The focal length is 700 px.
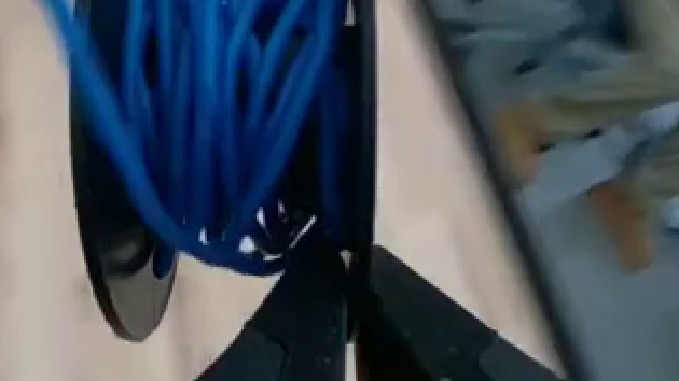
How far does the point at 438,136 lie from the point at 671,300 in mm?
1966

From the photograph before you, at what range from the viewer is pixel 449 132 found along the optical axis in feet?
2.33

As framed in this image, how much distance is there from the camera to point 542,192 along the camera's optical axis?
2.22 meters

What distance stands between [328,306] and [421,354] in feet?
0.04

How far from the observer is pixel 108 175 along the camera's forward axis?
0.336 ft

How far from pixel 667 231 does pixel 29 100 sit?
2.52 meters

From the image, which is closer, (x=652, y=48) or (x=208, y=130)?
(x=208, y=130)

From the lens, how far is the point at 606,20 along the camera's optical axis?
2.05 m

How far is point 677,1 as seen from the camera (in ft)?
6.21

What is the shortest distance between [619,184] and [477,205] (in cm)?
175.2

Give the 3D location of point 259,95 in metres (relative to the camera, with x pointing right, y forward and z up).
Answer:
(-0.012, 0.104, 0.014)

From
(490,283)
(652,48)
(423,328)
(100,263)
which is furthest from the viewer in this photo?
(652,48)

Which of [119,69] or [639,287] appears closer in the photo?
[119,69]

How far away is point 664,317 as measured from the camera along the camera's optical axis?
2.29 metres

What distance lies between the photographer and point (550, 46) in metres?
2.38

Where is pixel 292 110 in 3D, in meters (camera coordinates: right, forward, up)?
(-0.007, 0.104, 0.012)

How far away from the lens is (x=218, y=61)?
104 mm

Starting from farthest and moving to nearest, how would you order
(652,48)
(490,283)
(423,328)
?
(652,48)
(490,283)
(423,328)

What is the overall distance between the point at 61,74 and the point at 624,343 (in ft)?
6.48

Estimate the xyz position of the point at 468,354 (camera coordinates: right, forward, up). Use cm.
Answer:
(1.3, 7.2, -1.6)

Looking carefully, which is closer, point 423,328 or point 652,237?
point 423,328

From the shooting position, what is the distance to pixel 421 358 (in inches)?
2.82

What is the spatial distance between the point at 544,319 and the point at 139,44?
23.89 inches
